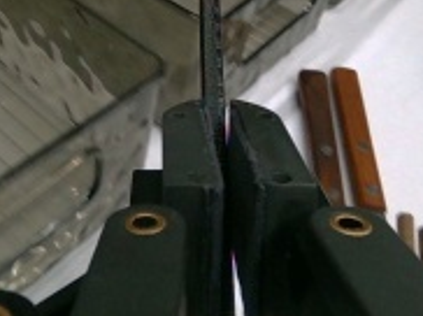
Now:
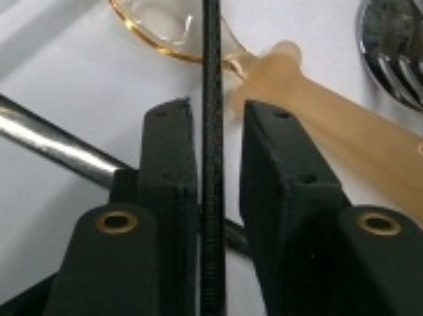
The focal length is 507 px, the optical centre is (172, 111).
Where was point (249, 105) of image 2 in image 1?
on the gripper
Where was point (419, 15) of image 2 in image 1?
out of view
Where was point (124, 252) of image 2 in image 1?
on the gripper
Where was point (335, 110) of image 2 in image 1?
out of view
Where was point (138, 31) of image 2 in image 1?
out of view
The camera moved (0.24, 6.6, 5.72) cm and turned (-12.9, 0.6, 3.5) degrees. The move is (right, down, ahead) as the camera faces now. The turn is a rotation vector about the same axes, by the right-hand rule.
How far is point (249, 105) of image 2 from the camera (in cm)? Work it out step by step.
Same point in image 1: it moves with the camera, so can't triangulate
Depth by eye ≈ 9.9 cm
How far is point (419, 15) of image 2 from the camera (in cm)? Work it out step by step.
Same point in image 1: out of view, so can't triangulate
Depth by eye ≈ 15.6 cm
